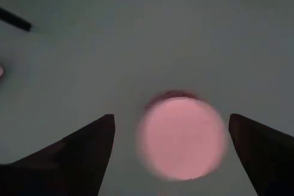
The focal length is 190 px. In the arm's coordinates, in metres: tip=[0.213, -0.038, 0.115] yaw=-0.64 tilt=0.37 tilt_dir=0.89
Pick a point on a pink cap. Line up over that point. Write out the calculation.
Pink cap: pixel (183, 137)
Spot straight below the gripper: (169, 118)
Error right in the image ≈ 0.010 m
Error up in the image ≈ -0.013 m
Image right, in the arm's axes = (cos(yaw), sin(yaw)) = (cos(-0.64), sin(-0.64)) = (0.802, -0.597)
Image up, in the arm's axes = (-sin(yaw), cos(yaw)) = (0.597, 0.802)
Move = error right * image right + error up * image up = 0.010 * (0.802, -0.597) + (-0.013) * (0.597, 0.802) = (0.000, -0.016) m
Target = tip + move = (0.213, -0.038) + (0.000, -0.016) = (0.213, -0.054) m
Length of the move = sqrt(0.000^2 + (-0.016)^2) = 0.016 m
Lined up before the move (within 0.02 m)? 0.016 < 0.02, so yes
